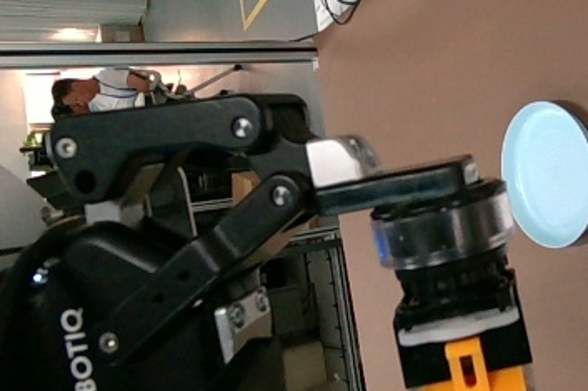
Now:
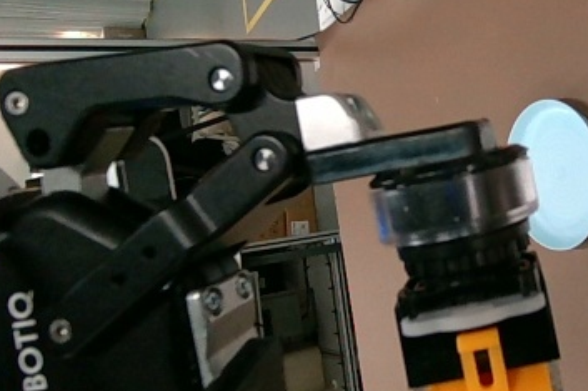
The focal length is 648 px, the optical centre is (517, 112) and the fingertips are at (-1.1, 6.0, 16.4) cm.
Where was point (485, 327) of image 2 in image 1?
[469, 337]
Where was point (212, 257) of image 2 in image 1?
[235, 276]
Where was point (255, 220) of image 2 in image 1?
[273, 244]
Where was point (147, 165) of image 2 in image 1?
[172, 191]
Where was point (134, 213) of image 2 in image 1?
[167, 240]
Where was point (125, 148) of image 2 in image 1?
[156, 181]
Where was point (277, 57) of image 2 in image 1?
[289, 103]
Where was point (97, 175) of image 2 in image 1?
[133, 206]
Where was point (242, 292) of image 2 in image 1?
[260, 305]
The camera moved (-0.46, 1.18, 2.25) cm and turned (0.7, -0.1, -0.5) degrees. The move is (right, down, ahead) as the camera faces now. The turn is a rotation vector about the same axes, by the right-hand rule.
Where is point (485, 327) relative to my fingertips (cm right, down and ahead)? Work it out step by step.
In image 1: (469, 337)
Lens distortion: small
With the camera's turn undone = (469, 337) rotated by (-0.7, 0.1, 0.5) degrees = (468, 345)
Shift in y = 345 - 327 = 18 px
Pixels from centre = 345 - 112 = 233 px
Depth = (focal length * move down - pixels from centre * move ahead) / shift = (648 * 1.18 - 233 * 2.25) / 18 = (764.64 - 524.25) / 18 = 240.39 / 18 = 13.4 cm
Right of the camera = (x - centre x) * depth / focal length = (485 - 517) * 13.4 / 648 = -0.7 cm
Down from the camera = (y - centre y) * depth / focal length = (327 - 112) * 13.4 / 648 = 4.4 cm
Offset = (right, down, depth) - fingertips = (-0.7, 4.4, 13.4) - (-1.1, 6.0, 16.4) = (0.4, -1.6, -3.0) cm
Between the fingers? no
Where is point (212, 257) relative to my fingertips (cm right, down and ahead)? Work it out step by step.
In image 1: (235, 276)
Lens distortion: small
With the camera's turn undone = (235, 276) rotated by (-0.7, 0.1, 0.5) degrees = (234, 282)
Shift in y = 282 - 257 = 25 px
Pixels from centre = 282 - 112 = 170 px
Depth = (focal length * move down - pixels from centre * move ahead) / shift = (648 * 1.18 - 170 * 2.25) / 25 = (764.64 - 382.5) / 25 = 382.14 / 25 = 15.3 cm
Right of the camera = (x - centre x) * depth / focal length = (212 - 517) * 15.3 / 648 = -7.2 cm
Down from the camera = (y - centre y) * depth / focal length = (257 - 112) * 15.3 / 648 = 3.4 cm
Offset = (right, down, depth) - fingertips = (-7.2, 3.4, 15.3) - (-1.1, 6.0, 16.4) = (-6.1, -2.6, -1.1) cm
Between the fingers? no
